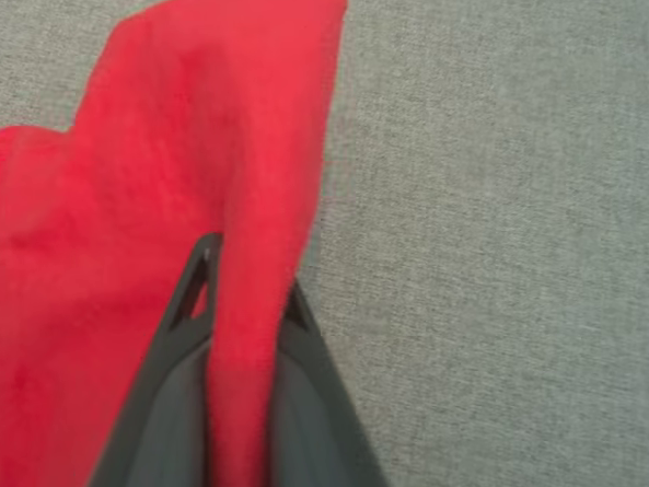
The spot at (645, 27) appears at a camera distance of eleven inches.
Between the spot at (507, 43) and the spot at (482, 345), the greater distance from the camera belongs to the spot at (507, 43).
The distance from the camera to the spot at (642, 39) exceeds that to the spot at (602, 395) by two inches.
Measured from the camera, the spot at (506, 429) is eight inches away.
In this image, the depth of the spot at (641, 219) is roughly ten inches.
Measured in 3D, the distance from the spot at (507, 43) to the spot at (602, 395) is six inches.
A string stretched from the spot at (506, 429) to the spot at (642, 39) would measure seven inches.
